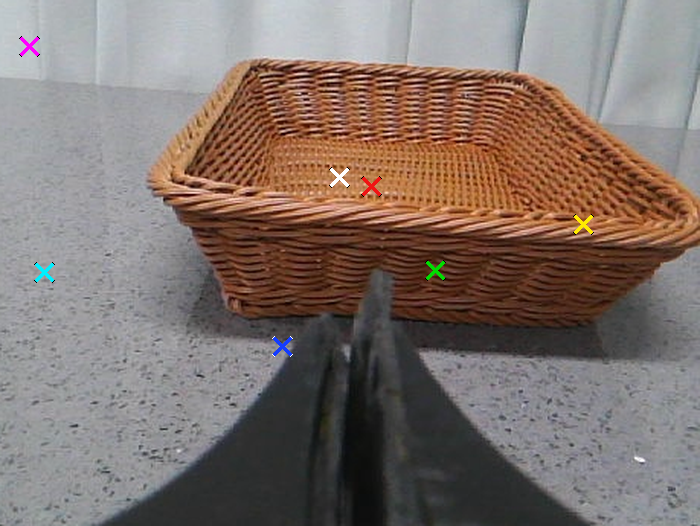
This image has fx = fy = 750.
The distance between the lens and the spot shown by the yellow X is 29.6 cm.
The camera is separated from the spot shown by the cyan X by 37.2 cm.
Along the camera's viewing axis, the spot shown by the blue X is 32.3 cm out.
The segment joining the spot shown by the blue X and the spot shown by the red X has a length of 19.6 cm.
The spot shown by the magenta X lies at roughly 75.4 cm from the camera.
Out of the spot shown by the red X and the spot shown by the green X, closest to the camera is the spot shown by the green X.
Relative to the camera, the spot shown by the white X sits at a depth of 50.7 cm.
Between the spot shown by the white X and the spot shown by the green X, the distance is 20.5 cm.
